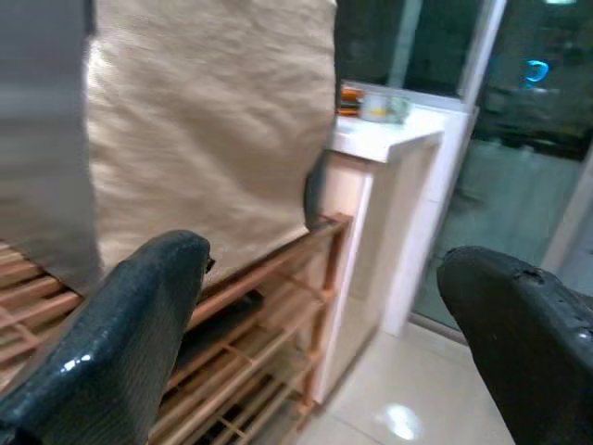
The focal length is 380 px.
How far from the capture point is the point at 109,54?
0.277 m

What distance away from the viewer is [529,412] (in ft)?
0.231

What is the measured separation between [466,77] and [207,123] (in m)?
0.983

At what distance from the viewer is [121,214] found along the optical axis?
1.064 feet

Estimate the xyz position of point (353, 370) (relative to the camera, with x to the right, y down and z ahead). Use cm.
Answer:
(18.3, 47.0, 116.0)

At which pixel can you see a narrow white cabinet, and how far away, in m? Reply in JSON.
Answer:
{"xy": [389, 213], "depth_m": 0.936}

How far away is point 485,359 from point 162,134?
1.007 feet

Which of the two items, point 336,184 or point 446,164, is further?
point 446,164

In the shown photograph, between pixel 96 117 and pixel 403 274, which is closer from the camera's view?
pixel 96 117

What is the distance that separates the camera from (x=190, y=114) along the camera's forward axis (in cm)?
33.9

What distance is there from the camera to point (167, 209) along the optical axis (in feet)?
1.169

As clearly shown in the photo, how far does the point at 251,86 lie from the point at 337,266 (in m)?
0.523

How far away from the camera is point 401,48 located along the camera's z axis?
1.170m

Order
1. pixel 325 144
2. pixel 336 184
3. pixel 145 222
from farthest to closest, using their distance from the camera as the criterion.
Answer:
pixel 336 184 > pixel 325 144 > pixel 145 222

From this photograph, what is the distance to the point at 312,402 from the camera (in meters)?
0.950

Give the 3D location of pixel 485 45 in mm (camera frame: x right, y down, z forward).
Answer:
(532, -484, 1036)

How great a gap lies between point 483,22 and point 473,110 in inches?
9.29

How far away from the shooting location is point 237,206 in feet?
1.451
